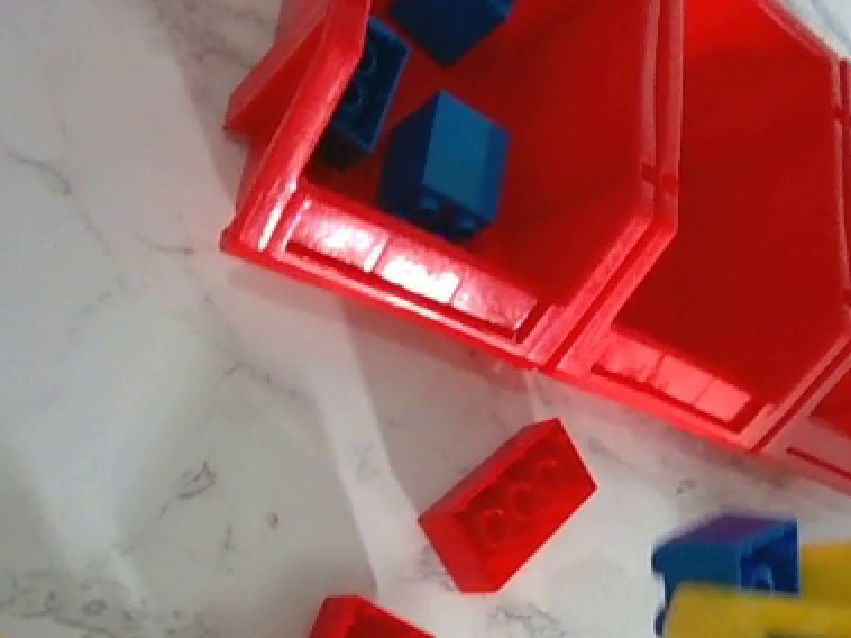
Question: Is the width of the red lego seen at (515, 502) too great for fingers that open to 2 inches? Answer yes or no.
Answer: No

Question: If the red lego seen at (515, 502) stays put, which way does the blue brick seen at (355, 126) go to reach it, right or left?
Answer: Right

Question: If the robot picked up the blue brick seen at (355, 126) and carried it over to the red lego seen at (515, 502), would it move up or down in the image?
Answer: Down

